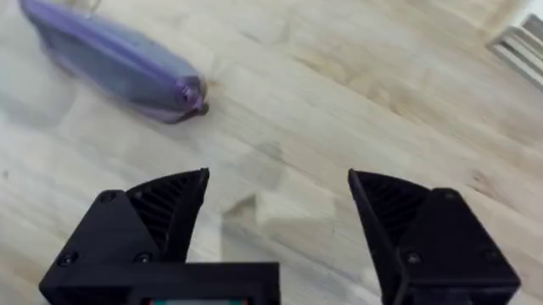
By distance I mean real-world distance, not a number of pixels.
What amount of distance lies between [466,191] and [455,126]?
0.295ft

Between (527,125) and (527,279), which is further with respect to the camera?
(527,125)

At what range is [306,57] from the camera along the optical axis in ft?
1.436

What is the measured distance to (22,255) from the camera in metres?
0.372

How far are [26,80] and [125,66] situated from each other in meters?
0.163

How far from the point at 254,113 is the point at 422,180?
0.240 m

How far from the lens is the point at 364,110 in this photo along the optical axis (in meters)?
0.427

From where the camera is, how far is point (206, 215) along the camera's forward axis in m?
0.391

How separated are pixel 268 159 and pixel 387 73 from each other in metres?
0.209

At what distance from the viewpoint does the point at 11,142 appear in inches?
15.59

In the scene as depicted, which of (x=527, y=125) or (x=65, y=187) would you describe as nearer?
(x=65, y=187)

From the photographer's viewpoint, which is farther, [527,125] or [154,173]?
[527,125]

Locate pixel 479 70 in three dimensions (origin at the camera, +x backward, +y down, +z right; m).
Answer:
(-0.448, -0.112, 0.296)

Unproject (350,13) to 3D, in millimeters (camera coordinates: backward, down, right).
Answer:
(-454, -198, 111)

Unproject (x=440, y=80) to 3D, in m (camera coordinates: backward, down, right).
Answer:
(-0.442, -0.097, 0.236)

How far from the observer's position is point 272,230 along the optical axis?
0.391m

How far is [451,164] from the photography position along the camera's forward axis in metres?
0.418

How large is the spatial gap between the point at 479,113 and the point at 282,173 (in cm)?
29.1

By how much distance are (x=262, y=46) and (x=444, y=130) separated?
278 millimetres

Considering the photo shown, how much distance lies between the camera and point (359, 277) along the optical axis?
38.5cm

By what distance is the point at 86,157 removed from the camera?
0.397m
